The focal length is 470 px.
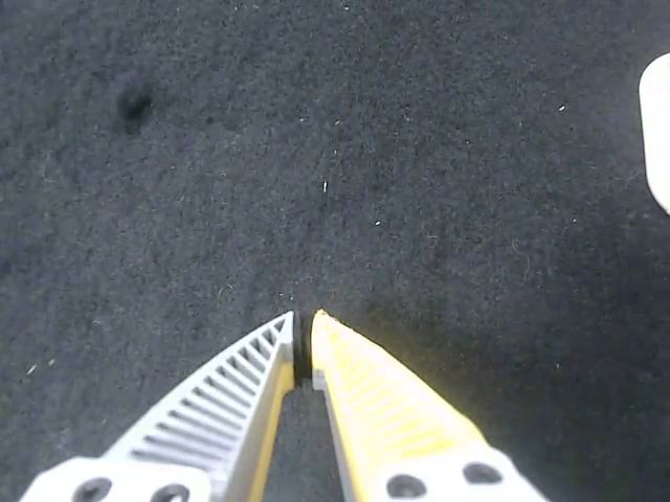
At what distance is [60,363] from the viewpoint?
0.175 m

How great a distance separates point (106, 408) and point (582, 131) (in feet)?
0.690

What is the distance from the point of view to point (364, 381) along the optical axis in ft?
0.357

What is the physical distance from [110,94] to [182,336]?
0.349 feet

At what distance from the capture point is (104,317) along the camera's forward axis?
0.178 m

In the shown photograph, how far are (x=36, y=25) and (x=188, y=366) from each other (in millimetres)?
165

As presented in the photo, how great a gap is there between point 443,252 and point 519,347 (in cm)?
4.4

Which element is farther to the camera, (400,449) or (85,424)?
(85,424)

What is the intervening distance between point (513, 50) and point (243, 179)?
12.4 centimetres

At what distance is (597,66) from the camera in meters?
0.196

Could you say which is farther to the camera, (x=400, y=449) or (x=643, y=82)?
(x=643, y=82)

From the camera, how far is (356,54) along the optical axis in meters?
0.200

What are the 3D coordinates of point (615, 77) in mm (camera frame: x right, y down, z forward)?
(115, -72, 194)

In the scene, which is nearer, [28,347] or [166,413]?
[166,413]

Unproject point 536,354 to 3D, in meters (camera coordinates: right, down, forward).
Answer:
(0.073, 0.036, 0.173)

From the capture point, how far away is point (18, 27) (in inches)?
8.16

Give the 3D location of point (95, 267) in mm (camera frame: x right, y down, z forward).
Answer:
(-92, 5, 182)

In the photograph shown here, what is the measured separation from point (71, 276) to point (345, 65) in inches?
5.44

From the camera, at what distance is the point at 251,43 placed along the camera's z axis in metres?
0.202

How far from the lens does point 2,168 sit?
192 millimetres

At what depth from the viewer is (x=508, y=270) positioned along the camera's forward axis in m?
0.179
